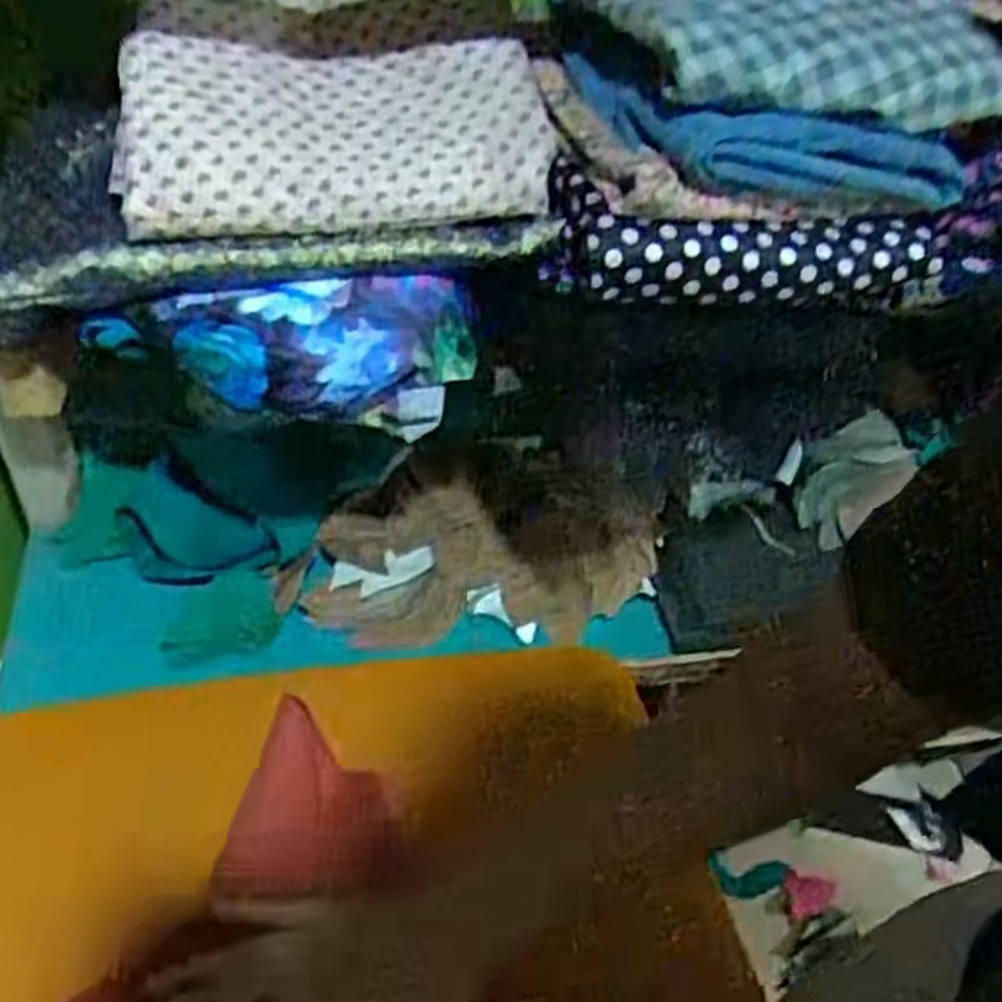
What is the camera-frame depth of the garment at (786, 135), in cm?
63.5
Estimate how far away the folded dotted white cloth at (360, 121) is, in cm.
61.4
